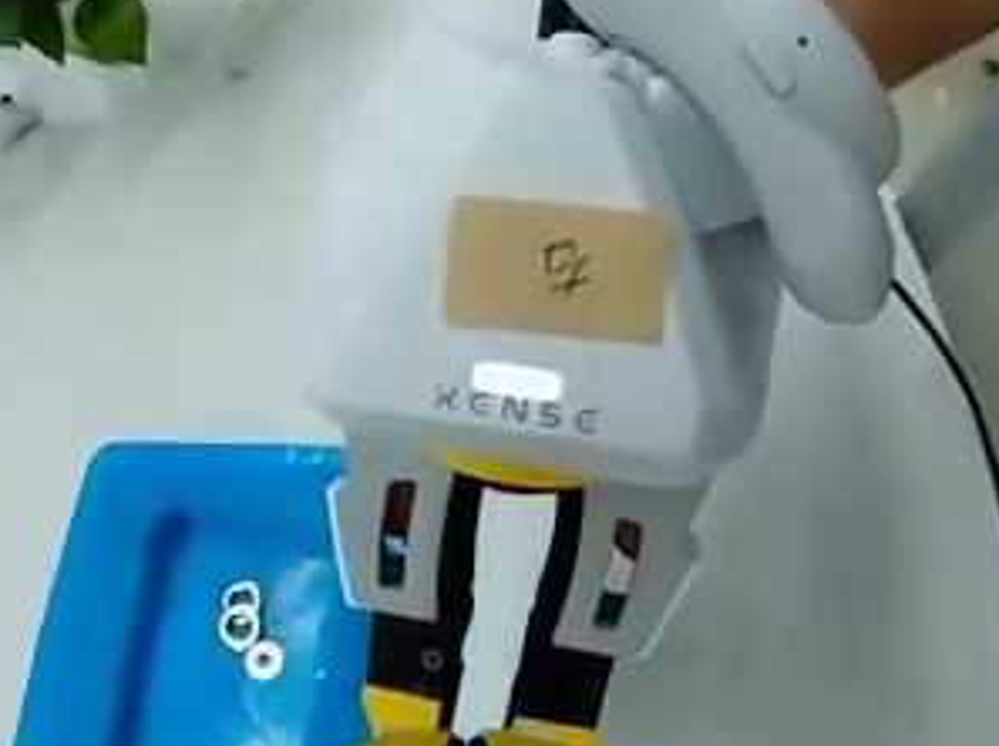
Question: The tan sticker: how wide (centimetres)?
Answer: 1.5

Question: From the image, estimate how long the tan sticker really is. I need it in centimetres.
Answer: 2.6

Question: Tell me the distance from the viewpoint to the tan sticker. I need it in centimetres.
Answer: 8.1

